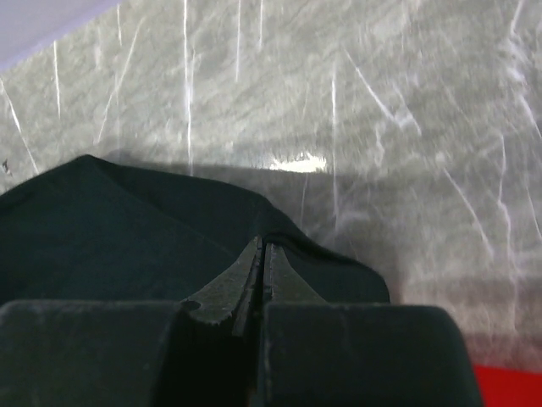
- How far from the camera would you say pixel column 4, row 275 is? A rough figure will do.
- It's roughly 0.34 meters from the lens.
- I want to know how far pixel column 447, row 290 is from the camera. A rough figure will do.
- Maybe 0.20 meters.
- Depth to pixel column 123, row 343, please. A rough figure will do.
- It's 0.03 meters away.
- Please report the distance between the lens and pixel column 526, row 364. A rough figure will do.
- Around 0.19 meters.
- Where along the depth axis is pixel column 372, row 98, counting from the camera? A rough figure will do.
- Its depth is about 0.20 meters.
